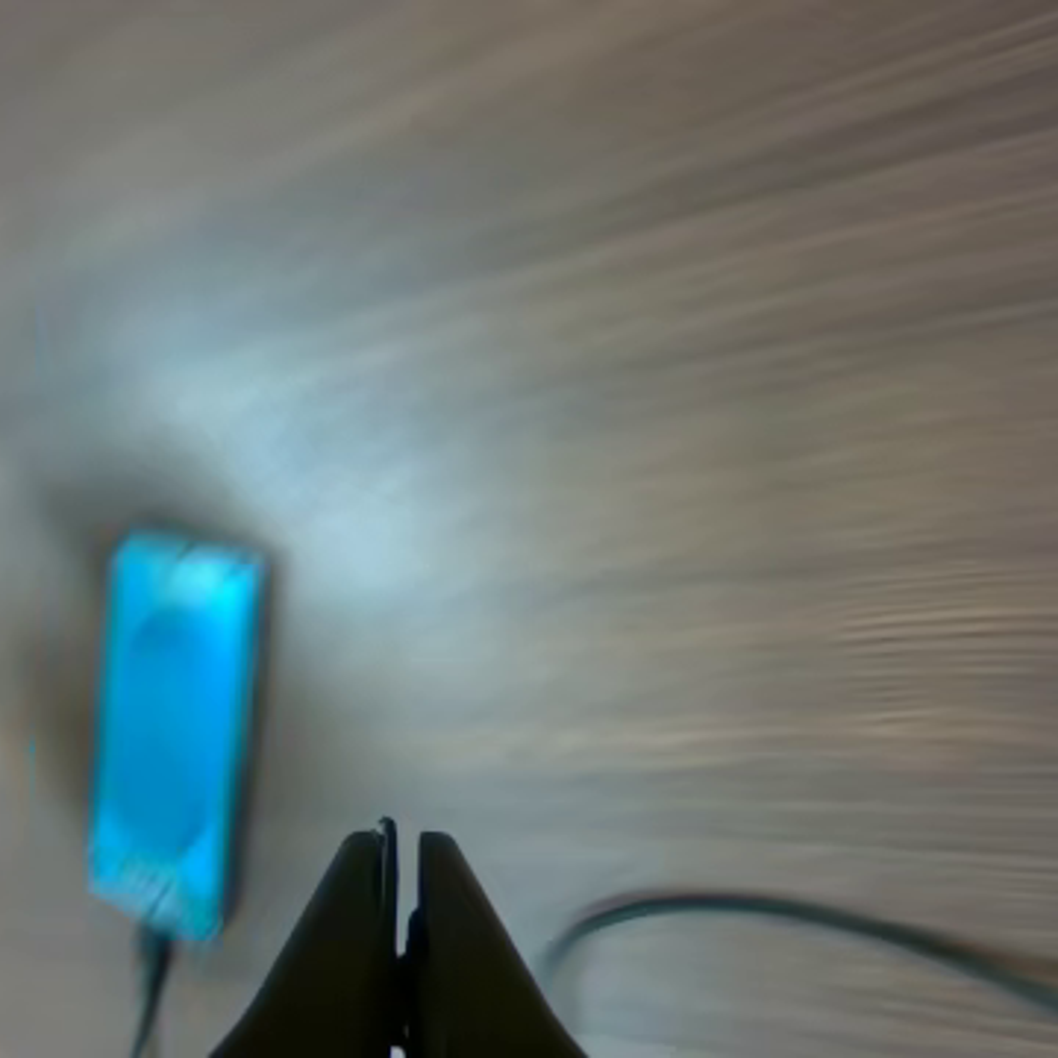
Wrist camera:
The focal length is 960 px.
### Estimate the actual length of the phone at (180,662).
150 millimetres.

